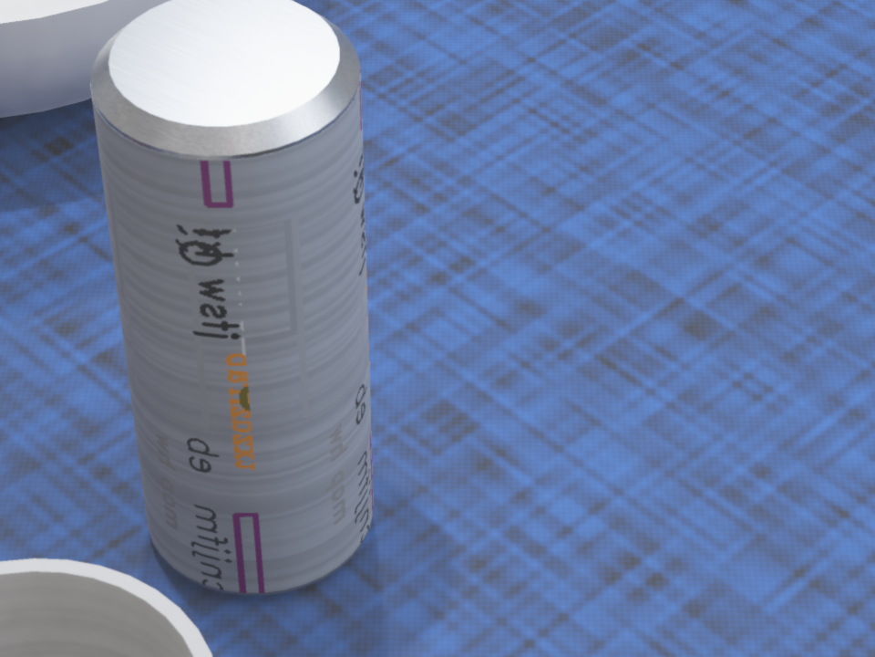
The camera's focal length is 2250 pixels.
### depth from camera for the spot at pixel (135, 563)
(in centimetres) A rough figure will do.
52 centimeters

### What's the distance to the can at (241, 285) from the camera position? (in centimetres) A rough figure will do.
44 centimeters

### Is the spot at pixel (113, 108) or the spot at pixel (126, 9) the nearer one?
the spot at pixel (113, 108)

### camera to the spot at pixel (280, 606) distance pls
(in centimetres) A rough figure will do.
51 centimeters

### How far from the camera would you say the spot at pixel (299, 296) is? (in centimetres) A rough figure will do.
45 centimeters

### Has the spot at pixel (205, 11) got more than 80 centimeters of space between it and the camera? Answer yes or no.
no

### Camera distance of the spot at pixel (167, 186)? (in centimetres) A rough figure will do.
43 centimeters

